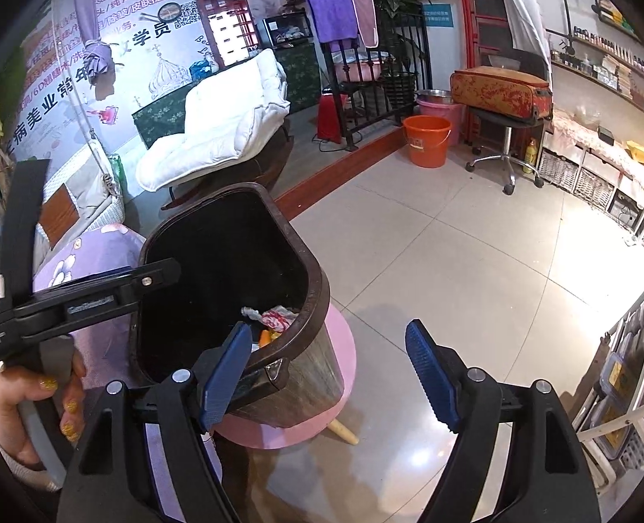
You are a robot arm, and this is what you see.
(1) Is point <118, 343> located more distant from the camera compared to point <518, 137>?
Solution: no
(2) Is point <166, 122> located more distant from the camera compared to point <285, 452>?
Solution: yes
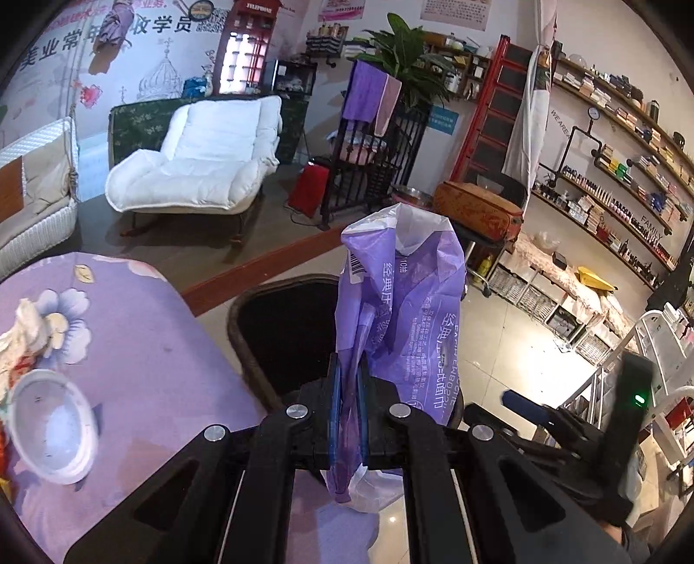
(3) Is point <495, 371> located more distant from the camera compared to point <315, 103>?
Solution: no
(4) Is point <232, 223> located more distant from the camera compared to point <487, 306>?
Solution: no
